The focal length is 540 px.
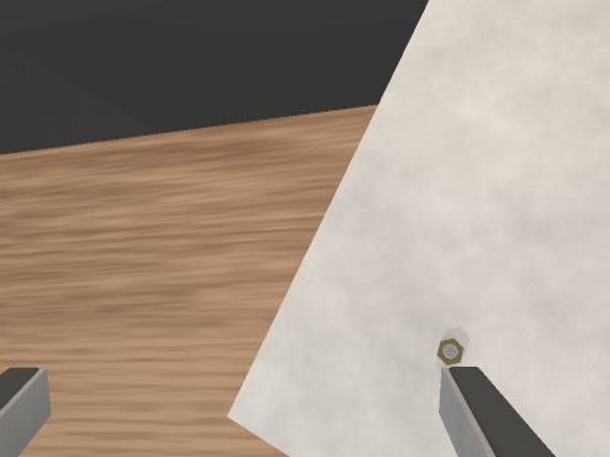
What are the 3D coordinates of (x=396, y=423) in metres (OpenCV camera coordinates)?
(0.064, 0.136, 0.382)

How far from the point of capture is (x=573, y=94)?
377 millimetres

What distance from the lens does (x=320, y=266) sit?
0.411 meters

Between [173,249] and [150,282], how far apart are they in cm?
3.3

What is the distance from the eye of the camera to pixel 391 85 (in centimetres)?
41.5

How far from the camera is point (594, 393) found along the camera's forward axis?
35.1cm

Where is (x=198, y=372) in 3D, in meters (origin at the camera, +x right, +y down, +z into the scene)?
(-0.083, 0.113, 0.428)

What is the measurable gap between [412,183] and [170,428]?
26.6cm

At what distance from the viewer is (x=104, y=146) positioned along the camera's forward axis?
0.479 meters

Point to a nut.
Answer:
(449, 360)

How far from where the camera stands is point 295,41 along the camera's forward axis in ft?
3.187

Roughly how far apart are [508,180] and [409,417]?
0.182m

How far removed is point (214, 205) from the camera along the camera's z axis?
44.2 centimetres

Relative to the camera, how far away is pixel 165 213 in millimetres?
454
